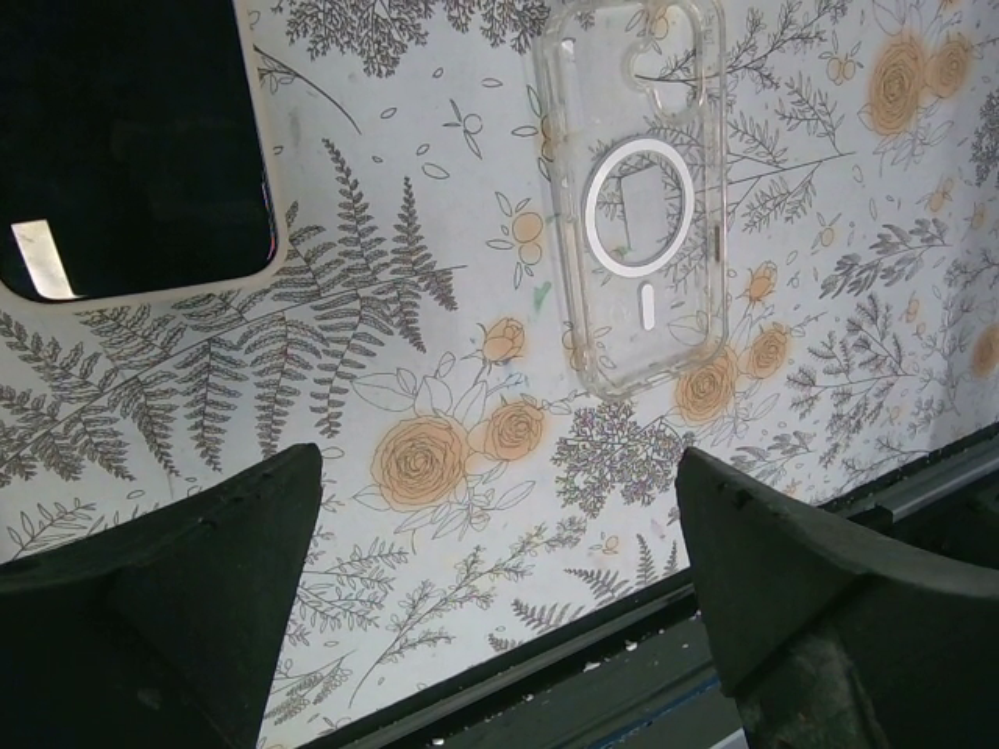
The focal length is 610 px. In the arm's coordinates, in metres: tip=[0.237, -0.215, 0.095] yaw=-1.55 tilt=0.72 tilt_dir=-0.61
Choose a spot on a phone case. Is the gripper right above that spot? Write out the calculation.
Phone case: at (640, 139)
Spot straight below the gripper: (388, 370)
Gap right in the image ~ 0.104 m
Gap up in the image ~ 0.083 m
Image right, in the arm's axes = (cos(yaw), sin(yaw)) = (cos(-1.55), sin(-1.55)) = (0.021, -1.000)
Image up, in the arm's axes = (-sin(yaw), cos(yaw)) = (1.000, 0.021)
Move = gap right * image right + gap up * image up = 0.104 * (0.021, -1.000) + 0.083 * (1.000, 0.021) = (0.085, -0.102) m
Goal = tip + move = (0.237, -0.215) + (0.085, -0.102) = (0.322, -0.317) m
Distance to move = sqrt(0.085**2 + (-0.102)**2) = 0.133 m
Lined up (within 0.02 m)? 0.133 >= 0.02, so no
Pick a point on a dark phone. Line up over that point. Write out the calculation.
Dark phone: at (133, 186)
Spot straight below the gripper: (388, 370)
Gap right in the image ~ -0.072 m
Gap up in the image ~ 0.064 m
Image right, in the arm's axes = (cos(yaw), sin(yaw)) = (cos(-1.55), sin(-1.55)) = (0.021, -1.000)
Image up, in the arm's axes = (-sin(yaw), cos(yaw)) = (1.000, 0.021)
Move = gap right * image right + gap up * image up = -0.072 * (0.021, -1.000) + 0.064 * (1.000, 0.021) = (0.062, 0.073) m
Goal = tip + move = (0.237, -0.215) + (0.062, 0.073) = (0.299, -0.142) m
Distance to move = sqrt(0.062**2 + 0.073**2) = 0.096 m
Lined up already (within 0.02 m)? 0.096 >= 0.02, so no
